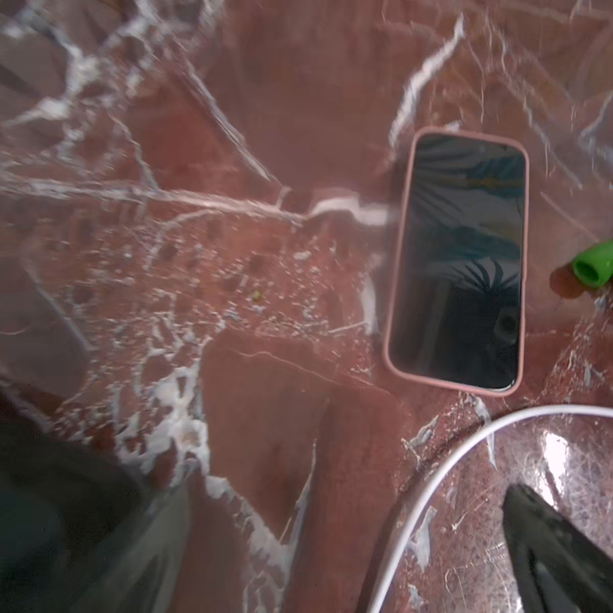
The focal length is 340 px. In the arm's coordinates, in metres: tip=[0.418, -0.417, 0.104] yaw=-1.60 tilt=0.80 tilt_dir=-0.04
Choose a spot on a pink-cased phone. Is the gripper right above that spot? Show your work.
Pink-cased phone: pixel (426, 131)
Going straight down, the gripper lands at: (340, 468)
Error right in the picture ≈ 0.056 m
Error up in the picture ≈ 0.189 m
Picture right, in the arm's axes = (cos(yaw), sin(yaw)) = (cos(-1.60), sin(-1.60)) = (-0.029, -1.000)
Picture up, in the arm's axes = (-sin(yaw), cos(yaw)) = (1.000, -0.029)
Move = error right * picture right + error up * picture up = 0.056 * (-0.029, -1.000) + 0.189 * (1.000, -0.029) = (0.187, -0.061) m
New position = tip + move = (0.418, -0.417) + (0.187, -0.061) = (0.605, -0.478) m
Length of the move = sqrt(0.187^2 + (-0.061)^2) = 0.197 m
Lined up (within 0.02 m)? 0.197 >= 0.02, so no
